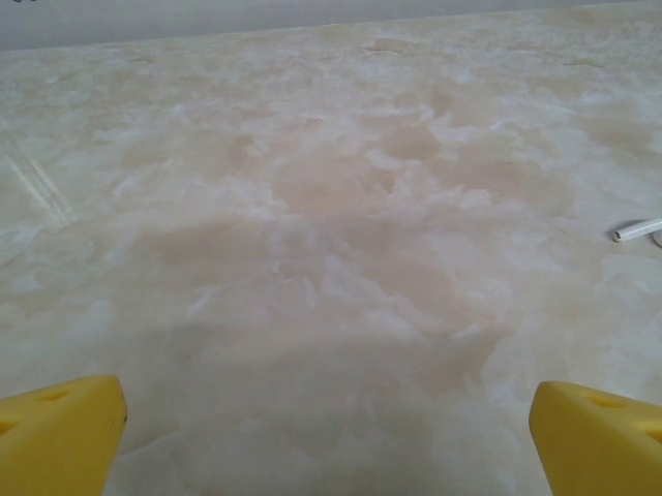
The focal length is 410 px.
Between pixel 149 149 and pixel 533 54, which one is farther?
pixel 533 54

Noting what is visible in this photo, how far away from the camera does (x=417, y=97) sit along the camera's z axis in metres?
0.295

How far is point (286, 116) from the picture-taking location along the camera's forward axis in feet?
0.942

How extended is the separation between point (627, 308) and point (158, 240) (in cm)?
22.6

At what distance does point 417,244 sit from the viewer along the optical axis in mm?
205

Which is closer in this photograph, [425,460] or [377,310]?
[425,460]

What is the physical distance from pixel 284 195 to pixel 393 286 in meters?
0.085

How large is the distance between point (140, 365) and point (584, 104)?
31.9cm

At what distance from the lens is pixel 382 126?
27.3 cm

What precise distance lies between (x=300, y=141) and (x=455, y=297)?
0.145m

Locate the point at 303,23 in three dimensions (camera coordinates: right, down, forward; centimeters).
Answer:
(-2.0, -22.5, 39.7)

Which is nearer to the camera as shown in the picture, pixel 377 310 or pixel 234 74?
pixel 377 310

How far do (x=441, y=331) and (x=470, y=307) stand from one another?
1.9 cm

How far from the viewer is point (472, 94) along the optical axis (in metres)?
0.295

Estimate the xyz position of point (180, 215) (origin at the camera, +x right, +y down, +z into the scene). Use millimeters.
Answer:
(-80, -20, 226)

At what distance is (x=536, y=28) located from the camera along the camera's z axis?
0.364 meters

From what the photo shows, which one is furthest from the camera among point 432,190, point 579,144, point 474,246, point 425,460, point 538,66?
point 538,66

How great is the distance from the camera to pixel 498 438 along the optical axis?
0.474 feet

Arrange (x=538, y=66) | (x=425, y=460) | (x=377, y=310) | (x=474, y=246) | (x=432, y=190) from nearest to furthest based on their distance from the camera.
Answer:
(x=425, y=460) < (x=377, y=310) < (x=474, y=246) < (x=432, y=190) < (x=538, y=66)

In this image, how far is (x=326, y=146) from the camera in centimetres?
26.2

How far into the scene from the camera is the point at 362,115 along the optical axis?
0.283 meters

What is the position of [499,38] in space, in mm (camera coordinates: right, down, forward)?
(153, -187, 353)

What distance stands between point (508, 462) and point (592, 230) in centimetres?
12.9
